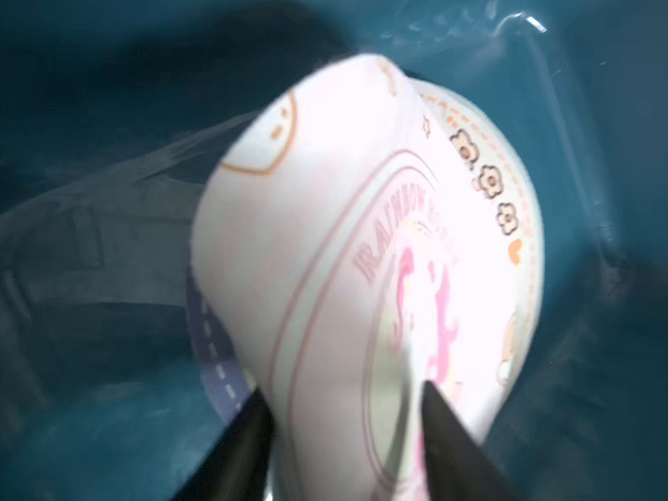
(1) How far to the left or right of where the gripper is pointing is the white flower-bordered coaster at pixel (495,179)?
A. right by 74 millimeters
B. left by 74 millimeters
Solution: A
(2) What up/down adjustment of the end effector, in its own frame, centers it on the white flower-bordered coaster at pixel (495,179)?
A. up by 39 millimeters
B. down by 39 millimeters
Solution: A
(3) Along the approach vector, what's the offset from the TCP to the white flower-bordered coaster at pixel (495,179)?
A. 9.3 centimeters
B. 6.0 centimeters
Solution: A
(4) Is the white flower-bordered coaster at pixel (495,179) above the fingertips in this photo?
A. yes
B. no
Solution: A
